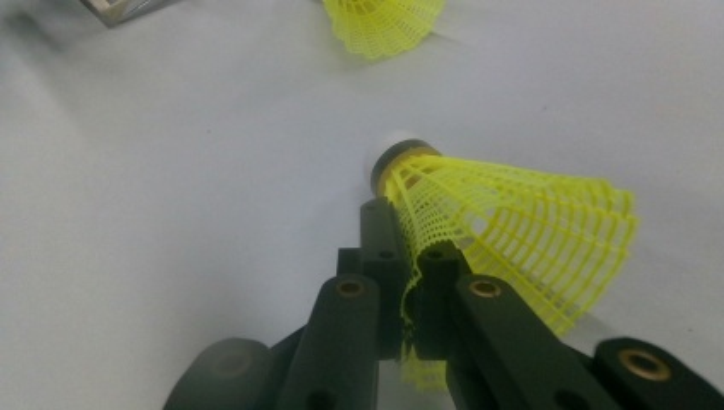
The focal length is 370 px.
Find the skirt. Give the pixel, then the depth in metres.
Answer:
(513,222), 0.109 metres

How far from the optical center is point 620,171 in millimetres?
138

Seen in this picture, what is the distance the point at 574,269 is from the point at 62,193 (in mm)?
215

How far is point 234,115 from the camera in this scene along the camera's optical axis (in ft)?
0.620

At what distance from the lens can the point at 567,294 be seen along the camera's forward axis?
95 mm

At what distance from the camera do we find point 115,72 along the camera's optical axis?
0.758 feet

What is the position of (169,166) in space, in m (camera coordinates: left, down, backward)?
(0.091, -0.018, -0.175)

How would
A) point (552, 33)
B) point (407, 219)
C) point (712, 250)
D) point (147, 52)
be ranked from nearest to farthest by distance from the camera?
point (407, 219) < point (712, 250) < point (552, 33) < point (147, 52)

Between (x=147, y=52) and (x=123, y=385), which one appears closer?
(x=123, y=385)

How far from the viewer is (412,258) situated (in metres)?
0.083

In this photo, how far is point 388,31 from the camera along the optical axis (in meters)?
0.205

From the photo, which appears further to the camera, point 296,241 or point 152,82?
point 152,82

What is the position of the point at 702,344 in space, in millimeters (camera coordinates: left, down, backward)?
(-94, 39, -102)

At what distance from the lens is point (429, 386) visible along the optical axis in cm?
8.7

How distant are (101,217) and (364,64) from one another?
0.480 ft

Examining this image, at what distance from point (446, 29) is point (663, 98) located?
10.8 cm

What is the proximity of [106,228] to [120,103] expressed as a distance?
0.090 m

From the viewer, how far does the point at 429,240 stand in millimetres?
84
